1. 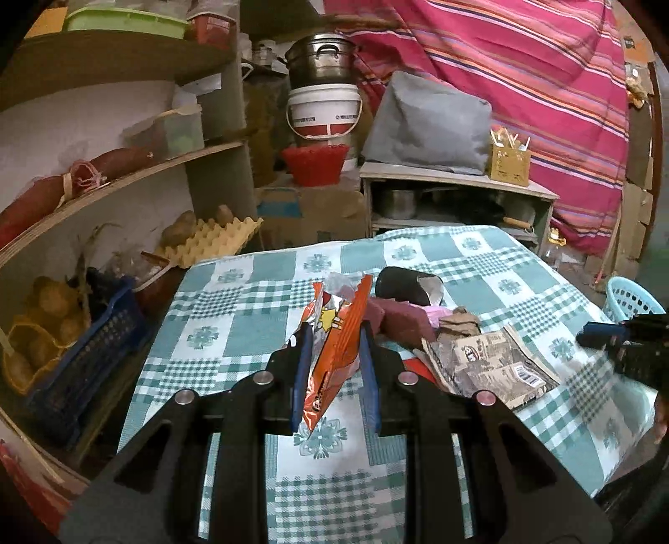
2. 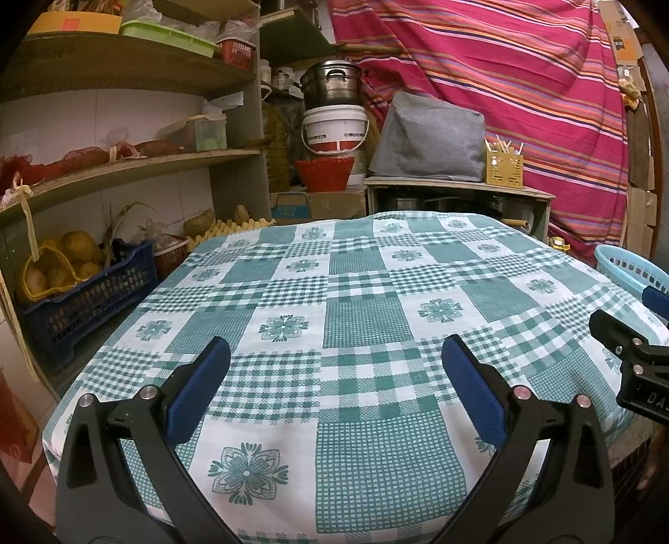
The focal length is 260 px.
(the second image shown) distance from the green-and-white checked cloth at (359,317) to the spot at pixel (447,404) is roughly 12.6 cm
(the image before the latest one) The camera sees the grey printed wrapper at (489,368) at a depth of 18.0 cm.
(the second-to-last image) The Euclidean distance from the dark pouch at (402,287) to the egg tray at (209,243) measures 58.6 cm.
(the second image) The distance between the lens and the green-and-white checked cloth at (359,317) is 25.1 cm.
